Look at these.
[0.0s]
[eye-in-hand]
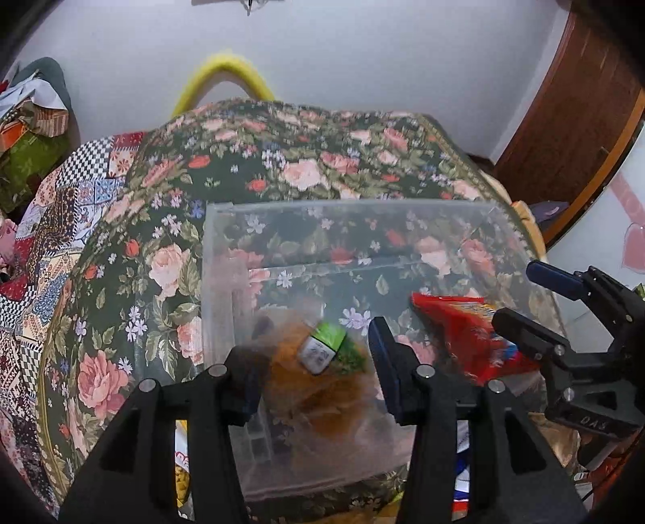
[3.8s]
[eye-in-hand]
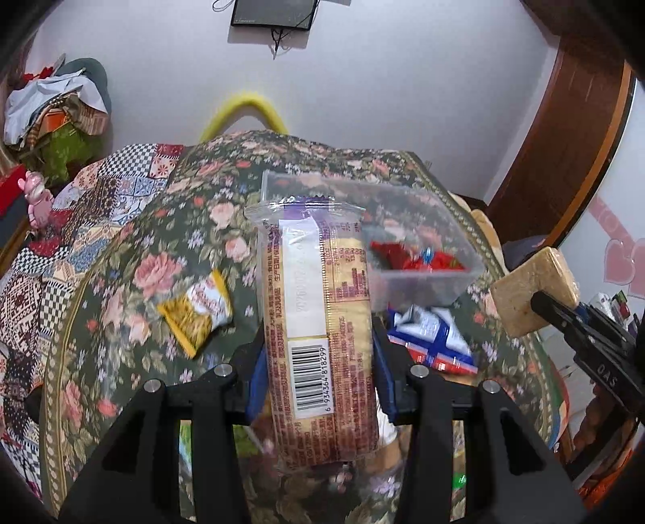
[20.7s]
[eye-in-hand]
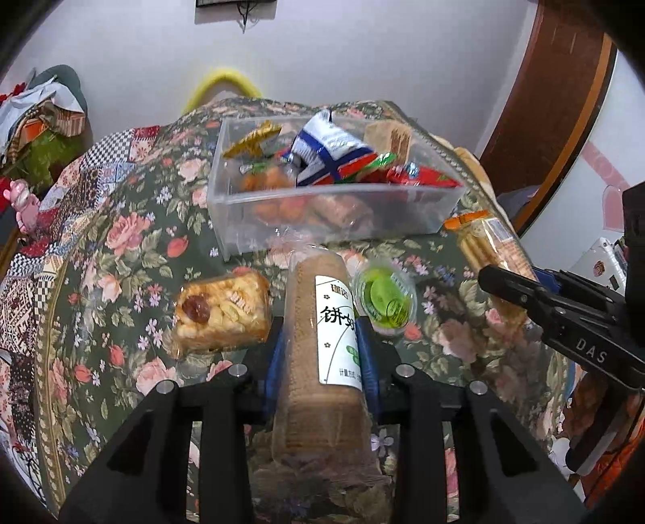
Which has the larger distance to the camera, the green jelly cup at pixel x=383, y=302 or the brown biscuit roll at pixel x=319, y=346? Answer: The green jelly cup is deeper.
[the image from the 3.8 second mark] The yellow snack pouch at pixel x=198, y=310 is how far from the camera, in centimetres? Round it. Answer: 22 centimetres.
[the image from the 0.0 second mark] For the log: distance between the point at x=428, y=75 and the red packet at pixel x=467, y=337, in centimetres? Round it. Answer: About 154 centimetres.
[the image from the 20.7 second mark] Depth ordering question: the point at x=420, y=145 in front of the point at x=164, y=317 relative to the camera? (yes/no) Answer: no
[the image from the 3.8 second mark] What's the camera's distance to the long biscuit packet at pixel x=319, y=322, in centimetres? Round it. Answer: I'd estimate 9 centimetres.
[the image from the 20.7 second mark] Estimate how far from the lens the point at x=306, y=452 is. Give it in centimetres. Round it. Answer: Roughly 6 centimetres.
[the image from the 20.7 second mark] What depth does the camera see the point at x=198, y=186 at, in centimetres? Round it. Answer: Roughly 28 centimetres.
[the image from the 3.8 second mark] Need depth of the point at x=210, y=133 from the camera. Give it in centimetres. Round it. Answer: It's 119 centimetres away.
